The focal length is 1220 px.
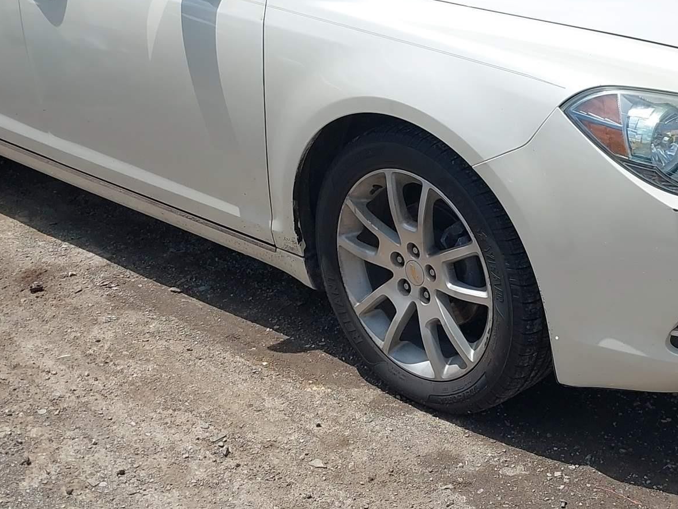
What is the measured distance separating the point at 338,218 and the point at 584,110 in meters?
0.91

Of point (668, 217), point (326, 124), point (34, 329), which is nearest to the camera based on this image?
point (668, 217)

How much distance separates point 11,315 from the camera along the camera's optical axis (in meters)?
4.37

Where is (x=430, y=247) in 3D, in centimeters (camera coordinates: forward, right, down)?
(330, 25, -2)

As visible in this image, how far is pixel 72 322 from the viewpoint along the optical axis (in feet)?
14.0

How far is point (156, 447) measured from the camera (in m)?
3.49

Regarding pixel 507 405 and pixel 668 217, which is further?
pixel 507 405

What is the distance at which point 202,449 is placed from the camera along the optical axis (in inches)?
136

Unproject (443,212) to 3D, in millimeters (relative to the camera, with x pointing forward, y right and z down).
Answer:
(3276, 282, -113)

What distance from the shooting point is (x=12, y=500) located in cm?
332

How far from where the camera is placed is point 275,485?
3.27 metres

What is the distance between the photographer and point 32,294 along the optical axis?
14.9ft

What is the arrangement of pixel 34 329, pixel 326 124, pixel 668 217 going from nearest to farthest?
pixel 668 217, pixel 326 124, pixel 34 329

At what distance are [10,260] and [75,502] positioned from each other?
1783 mm

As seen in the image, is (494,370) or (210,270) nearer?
(494,370)

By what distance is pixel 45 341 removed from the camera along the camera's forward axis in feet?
13.6

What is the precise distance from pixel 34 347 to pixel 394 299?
133cm

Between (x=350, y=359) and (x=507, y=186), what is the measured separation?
108cm

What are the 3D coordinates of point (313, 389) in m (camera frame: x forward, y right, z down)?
(3.70, -0.07, 0.40)

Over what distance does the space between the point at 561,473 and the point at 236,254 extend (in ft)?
6.27

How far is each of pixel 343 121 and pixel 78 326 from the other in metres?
1.37

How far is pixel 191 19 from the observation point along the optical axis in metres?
3.72
